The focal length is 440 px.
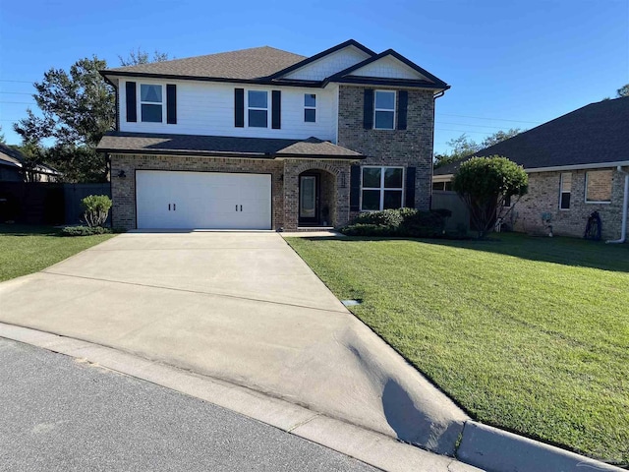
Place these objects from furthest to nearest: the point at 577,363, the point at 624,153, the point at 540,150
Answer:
the point at 540,150
the point at 624,153
the point at 577,363

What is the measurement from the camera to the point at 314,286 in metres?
7.93

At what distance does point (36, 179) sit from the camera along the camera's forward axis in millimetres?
29828

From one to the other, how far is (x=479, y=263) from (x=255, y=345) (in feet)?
21.3

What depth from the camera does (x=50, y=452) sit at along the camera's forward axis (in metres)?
3.12

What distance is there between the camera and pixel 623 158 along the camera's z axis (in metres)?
15.7

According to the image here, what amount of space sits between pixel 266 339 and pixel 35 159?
99.3 ft

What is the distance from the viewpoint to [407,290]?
24.1ft

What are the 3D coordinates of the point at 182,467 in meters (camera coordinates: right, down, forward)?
(-0.90, 1.57, 2.99)

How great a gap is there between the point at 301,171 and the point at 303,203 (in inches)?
107

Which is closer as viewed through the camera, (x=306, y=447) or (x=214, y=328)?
(x=306, y=447)

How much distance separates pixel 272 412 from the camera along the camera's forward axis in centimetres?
377

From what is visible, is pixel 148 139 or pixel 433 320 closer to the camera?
pixel 433 320

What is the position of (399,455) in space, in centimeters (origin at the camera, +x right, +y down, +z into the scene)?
(62, 160, 321)

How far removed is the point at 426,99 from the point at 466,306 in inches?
562

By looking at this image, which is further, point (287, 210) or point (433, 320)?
point (287, 210)

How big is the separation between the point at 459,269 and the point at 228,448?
6887 mm

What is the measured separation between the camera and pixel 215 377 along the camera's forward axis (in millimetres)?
4449

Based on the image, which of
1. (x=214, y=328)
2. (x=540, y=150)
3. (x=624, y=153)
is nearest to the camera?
(x=214, y=328)

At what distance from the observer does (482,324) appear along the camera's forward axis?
18.3 ft

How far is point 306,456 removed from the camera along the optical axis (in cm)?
314

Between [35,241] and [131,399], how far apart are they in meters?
12.1

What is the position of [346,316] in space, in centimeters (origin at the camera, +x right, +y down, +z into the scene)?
(45, 112, 616)
